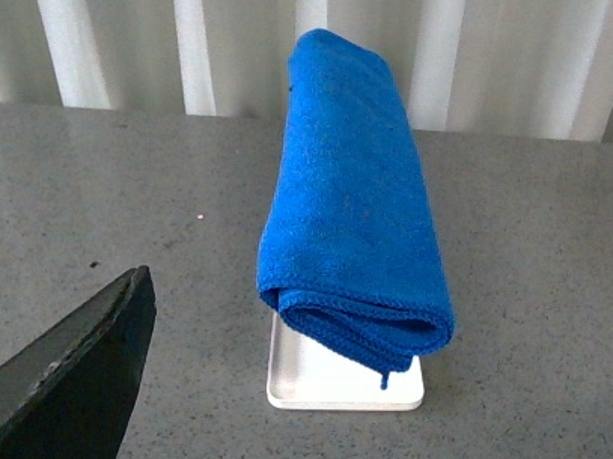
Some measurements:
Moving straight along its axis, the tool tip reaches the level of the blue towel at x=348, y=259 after 0.17 m.
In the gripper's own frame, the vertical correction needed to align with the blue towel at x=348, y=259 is 0.13 m down.
